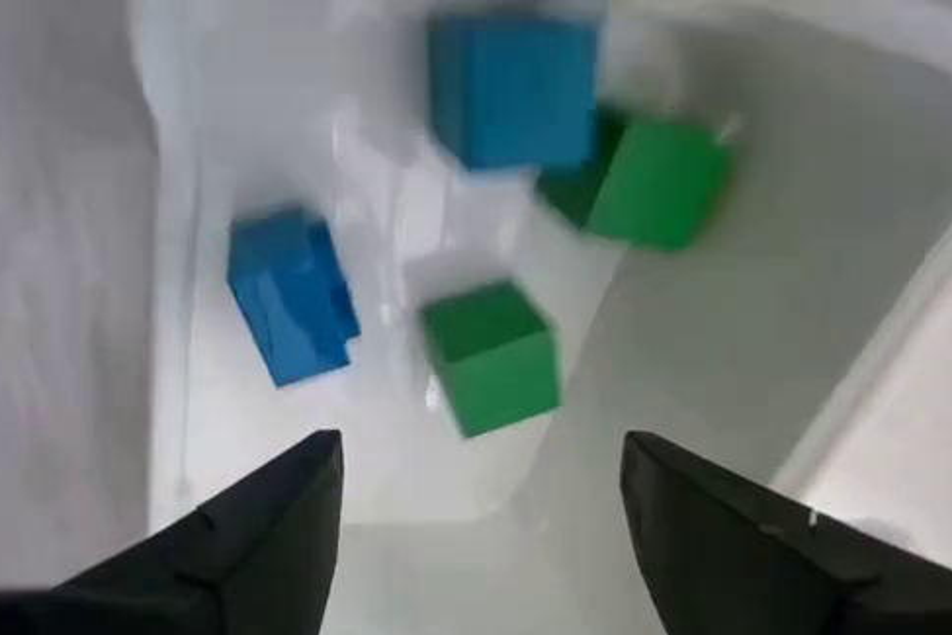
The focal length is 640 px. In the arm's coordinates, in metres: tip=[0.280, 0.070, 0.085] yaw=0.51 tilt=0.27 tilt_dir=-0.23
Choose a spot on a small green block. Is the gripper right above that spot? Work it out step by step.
Small green block: pixel (487, 331)
Going straight down, the gripper lands at: (401, 264)
Error right in the image ≈ 0.021 m
Error up in the image ≈ -0.014 m
Image right, in the arm's axes = (cos(yaw), sin(yaw)) = (cos(0.51), sin(0.51)) = (0.873, 0.488)
Image up, in the arm's axes = (-sin(yaw), cos(yaw)) = (-0.488, 0.873)
Move = error right × image right + error up × image up = 0.021 × (0.873, 0.488) + (-0.014) × (-0.488, 0.873) = (0.025, -0.002) m
Target = tip + move = (0.280, 0.070) + (0.025, -0.002) = (0.305, 0.068) m
Length of the move = √(0.025² + (-0.002)²) = 0.025 m
Lined up (within 0.02 m)? 0.025 ≥ 0.02, so no
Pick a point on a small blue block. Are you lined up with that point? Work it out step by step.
Small blue block: pixel (288, 282)
Going straight down, the gripper lands at: (401, 264)
Error right in the image ≈ -0.032 m
Error up in the image ≈ 0.013 m (measured in the arm's xy plane; from this camera angle, the point appears below the landing spot)
Image right, in the arm's axes = (cos(yaw), sin(yaw)) = (cos(0.51), sin(0.51)) = (0.873, 0.488)
Image up, in the arm's axes = (-sin(yaw), cos(yaw)) = (-0.488, 0.873)
Move = error right × image right + error up × image up = -0.032 × (0.873, 0.488) + 0.013 × (-0.488, 0.873) = (-0.034, -0.004) m
Target = tip + move = (0.280, 0.070) + (-0.034, -0.004) = (0.246, 0.066) m
Length of the move = √((-0.034)² + (-0.004)²) = 0.034 m
Lined up (within 0.02 m)? 0.034 ≥ 0.02, so no
